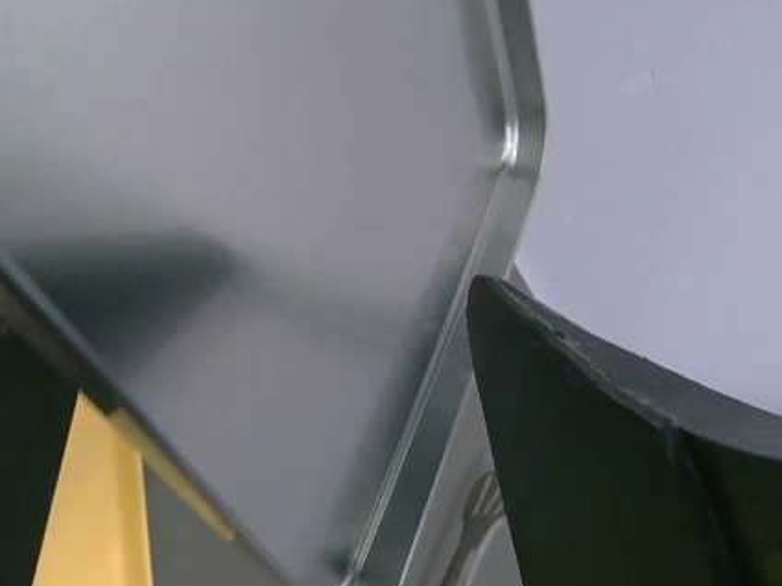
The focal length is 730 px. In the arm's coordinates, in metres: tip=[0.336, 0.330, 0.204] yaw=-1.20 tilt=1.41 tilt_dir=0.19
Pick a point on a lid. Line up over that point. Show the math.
Lid: at (240, 168)
Spot straight below the gripper: (276, 290)
Gap right in the picture ≈ -0.025 m
Gap up in the picture ≈ 0.014 m
Picture right, in the arm's axes = (cos(yaw), sin(yaw)) = (cos(-1.20), sin(-1.20)) = (0.362, -0.932)
Picture up, in the arm's axes = (-sin(yaw), cos(yaw)) = (0.932, 0.362)
Move = gap right * picture right + gap up * picture up = -0.025 * (0.362, -0.932) + 0.014 * (0.932, 0.362) = (0.004, 0.028) m
Target = tip + move = (0.336, 0.330) + (0.004, 0.028) = (0.340, 0.358) m
Distance to move = sqrt(0.004^2 + 0.028^2) = 0.028 m
Already lined up (within 0.02 m)? 0.028 >= 0.02, so no
